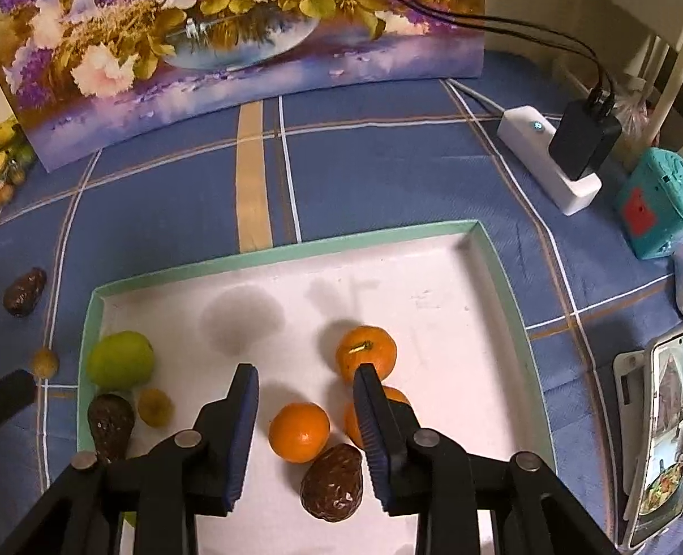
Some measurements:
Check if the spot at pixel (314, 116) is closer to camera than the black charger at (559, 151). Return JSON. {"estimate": false}
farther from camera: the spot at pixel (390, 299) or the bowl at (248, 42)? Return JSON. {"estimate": "bowl at (248, 42)"}
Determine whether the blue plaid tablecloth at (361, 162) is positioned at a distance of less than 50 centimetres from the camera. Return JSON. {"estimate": true}
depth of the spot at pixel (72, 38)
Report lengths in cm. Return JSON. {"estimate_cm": 22.1}
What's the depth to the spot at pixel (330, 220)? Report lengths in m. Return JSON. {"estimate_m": 0.260}
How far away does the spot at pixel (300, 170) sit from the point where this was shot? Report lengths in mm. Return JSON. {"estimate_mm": 285}
